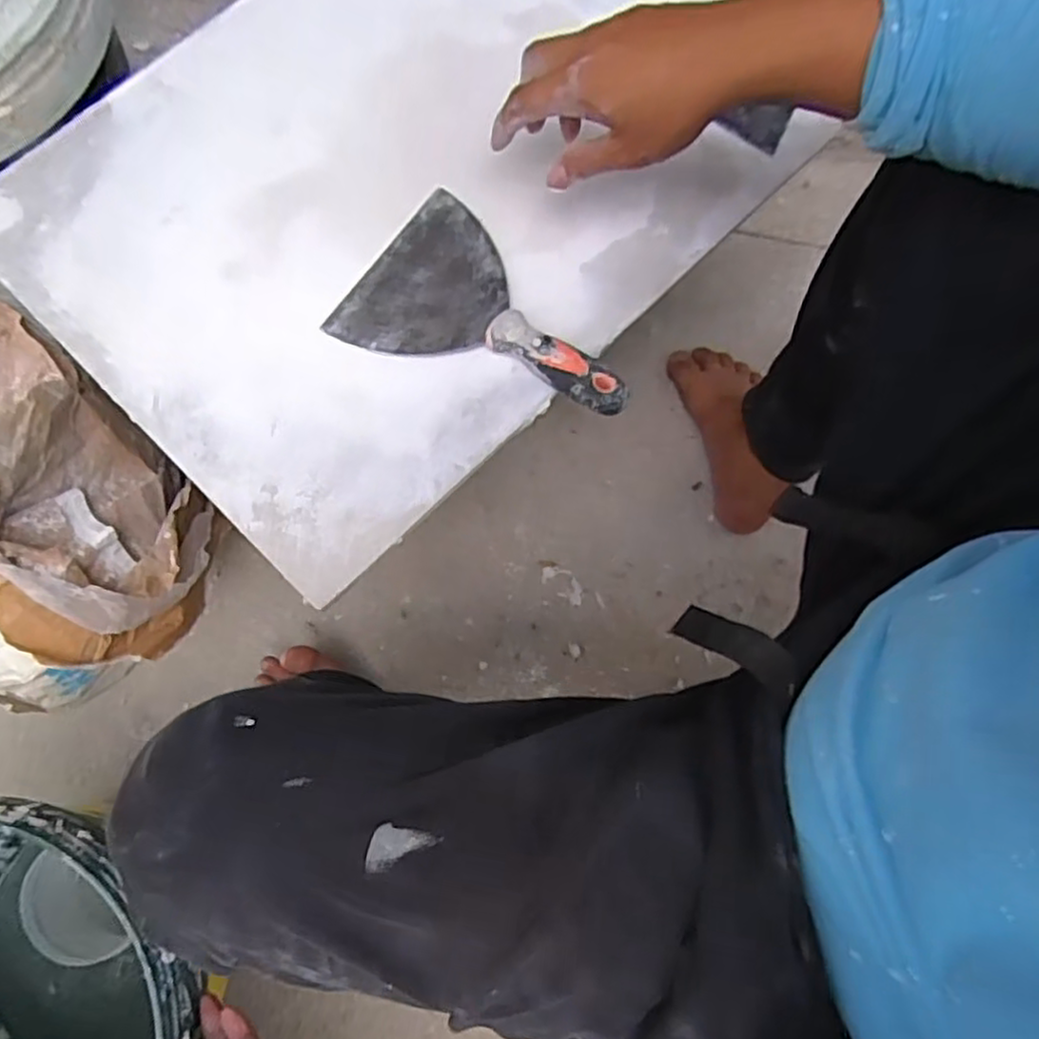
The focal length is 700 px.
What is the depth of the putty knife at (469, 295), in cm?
49.5
